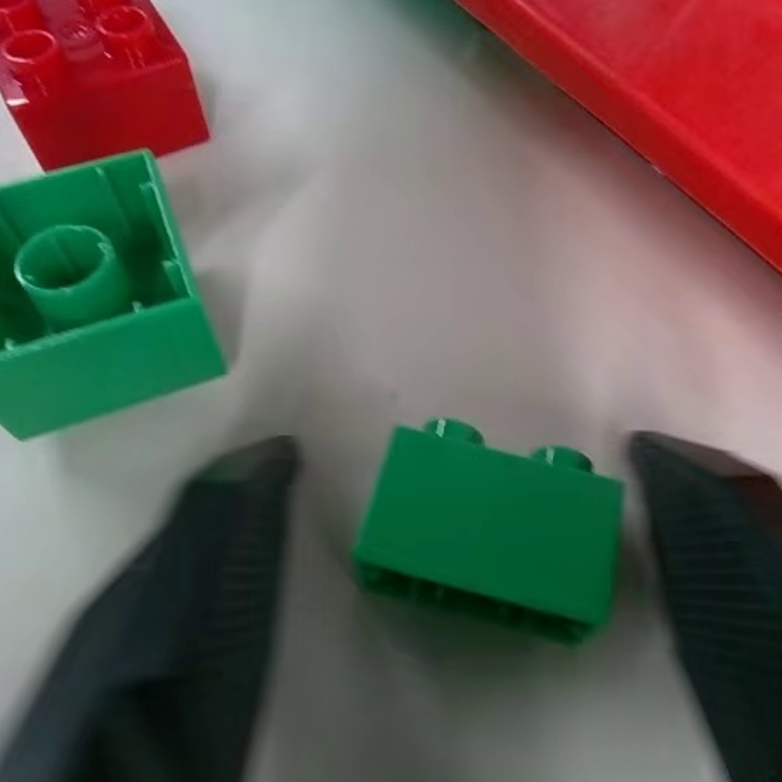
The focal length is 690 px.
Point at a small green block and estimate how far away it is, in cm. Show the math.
Pixel: (486, 533)
Endpoints: (372, 494), (617, 558)
Apparent size = sqrt((617 - 372)^2 + (558 - 494)^2) = 253 px
Real size ≈ 3.2 cm
Distance from the camera = focal length * real size / apparent size = 690 * 3.2 / 253 = 8.7 cm
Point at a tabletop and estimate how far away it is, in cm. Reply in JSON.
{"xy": [411, 300], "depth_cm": 12.2}
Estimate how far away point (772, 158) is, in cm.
10.3
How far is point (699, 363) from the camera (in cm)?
11.9
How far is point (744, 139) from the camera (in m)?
0.104
